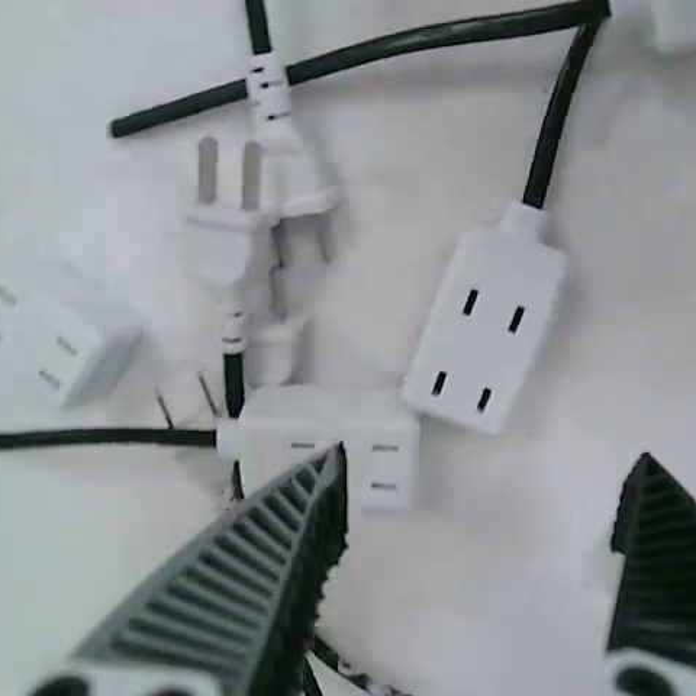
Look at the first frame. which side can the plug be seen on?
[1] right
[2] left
[1]
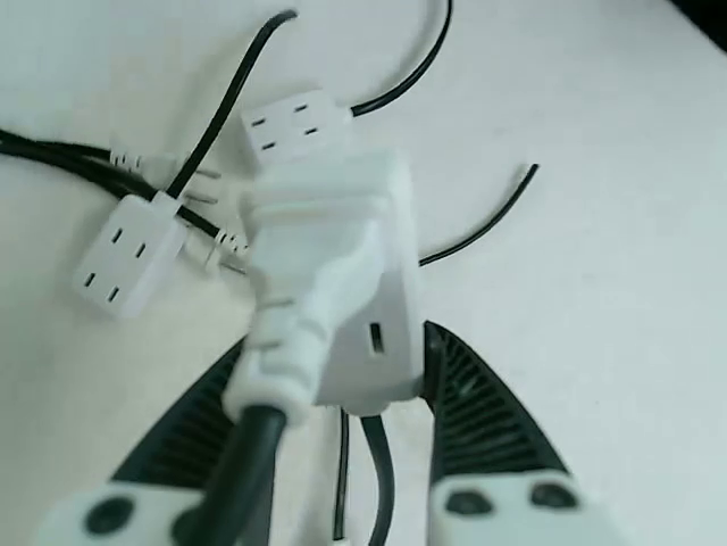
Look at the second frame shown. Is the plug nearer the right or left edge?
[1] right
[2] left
[2]
